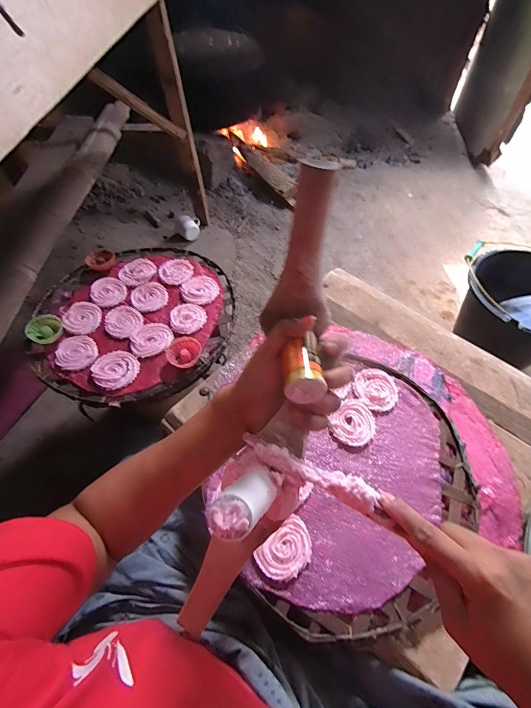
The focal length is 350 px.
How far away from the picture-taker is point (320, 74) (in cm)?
210.3

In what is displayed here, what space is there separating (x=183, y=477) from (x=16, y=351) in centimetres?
91.1

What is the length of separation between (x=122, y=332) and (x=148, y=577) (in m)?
0.42

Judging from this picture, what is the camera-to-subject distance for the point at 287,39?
6.369ft

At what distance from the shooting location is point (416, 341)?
0.68 metres

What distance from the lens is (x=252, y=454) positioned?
1.084 feet

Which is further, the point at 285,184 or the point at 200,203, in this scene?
the point at 285,184

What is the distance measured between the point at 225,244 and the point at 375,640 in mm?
1267

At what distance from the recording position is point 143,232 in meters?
1.46

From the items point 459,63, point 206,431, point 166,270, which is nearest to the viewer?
point 206,431

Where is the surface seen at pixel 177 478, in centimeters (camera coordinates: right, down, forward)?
(-8.7, 12.2, 34.7)

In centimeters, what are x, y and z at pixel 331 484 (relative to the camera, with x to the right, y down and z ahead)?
(5.6, 11.0, 29.8)

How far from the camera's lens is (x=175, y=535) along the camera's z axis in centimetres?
55.7

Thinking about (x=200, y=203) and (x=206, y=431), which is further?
(x=200, y=203)

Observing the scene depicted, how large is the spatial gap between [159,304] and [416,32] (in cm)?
231.4

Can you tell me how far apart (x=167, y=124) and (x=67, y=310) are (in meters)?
0.78

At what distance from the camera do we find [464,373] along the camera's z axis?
64.5cm

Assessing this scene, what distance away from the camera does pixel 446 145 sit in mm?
1890

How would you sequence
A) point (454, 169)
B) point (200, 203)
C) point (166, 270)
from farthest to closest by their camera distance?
point (454, 169)
point (200, 203)
point (166, 270)

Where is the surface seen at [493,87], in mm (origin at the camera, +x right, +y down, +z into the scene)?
(1028, -1201, 1590)

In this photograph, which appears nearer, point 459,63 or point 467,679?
point 467,679

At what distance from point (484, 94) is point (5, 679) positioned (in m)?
2.34

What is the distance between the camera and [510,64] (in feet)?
4.82
